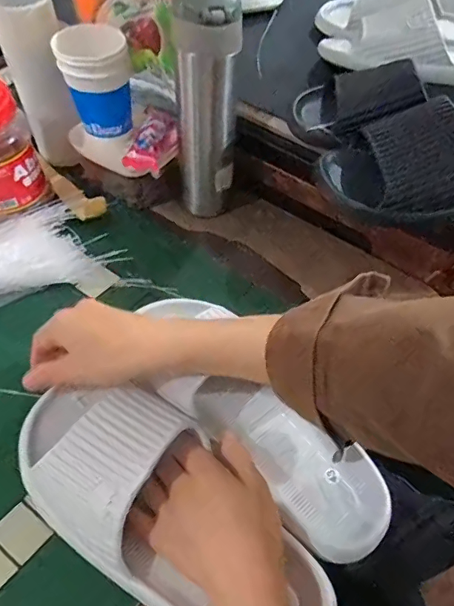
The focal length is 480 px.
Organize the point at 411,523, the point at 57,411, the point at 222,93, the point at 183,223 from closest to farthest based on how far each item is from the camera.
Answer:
the point at 57,411 → the point at 411,523 → the point at 222,93 → the point at 183,223

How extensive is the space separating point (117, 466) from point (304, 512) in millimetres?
145

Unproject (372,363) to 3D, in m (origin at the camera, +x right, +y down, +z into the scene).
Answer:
(0.083, 0.035, 0.266)

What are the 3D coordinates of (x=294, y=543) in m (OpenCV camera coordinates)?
(0.050, 0.176, 0.339)

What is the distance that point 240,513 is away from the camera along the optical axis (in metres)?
0.316

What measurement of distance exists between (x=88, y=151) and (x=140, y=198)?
0.075 m

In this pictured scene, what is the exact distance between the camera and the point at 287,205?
2.005ft

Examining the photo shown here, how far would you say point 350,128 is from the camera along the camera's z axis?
18.46 inches

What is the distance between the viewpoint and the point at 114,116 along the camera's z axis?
575 millimetres

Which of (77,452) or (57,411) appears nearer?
(77,452)

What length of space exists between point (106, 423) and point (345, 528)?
0.197 metres

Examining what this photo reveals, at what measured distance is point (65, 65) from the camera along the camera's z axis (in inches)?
20.90

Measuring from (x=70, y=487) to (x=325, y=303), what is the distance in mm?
220

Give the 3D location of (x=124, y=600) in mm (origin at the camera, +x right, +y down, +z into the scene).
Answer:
(-72, 211, 337)

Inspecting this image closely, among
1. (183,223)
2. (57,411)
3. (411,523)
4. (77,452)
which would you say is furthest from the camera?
(183,223)

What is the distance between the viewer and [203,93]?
1.659 feet

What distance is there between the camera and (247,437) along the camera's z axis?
1.294 feet

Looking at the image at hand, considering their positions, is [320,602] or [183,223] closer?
[320,602]

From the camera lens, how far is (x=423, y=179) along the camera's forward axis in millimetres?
427

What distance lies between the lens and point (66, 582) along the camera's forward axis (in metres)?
0.341

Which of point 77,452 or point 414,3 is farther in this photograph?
point 414,3

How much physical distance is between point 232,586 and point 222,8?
0.462m

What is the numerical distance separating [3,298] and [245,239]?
26.2 centimetres
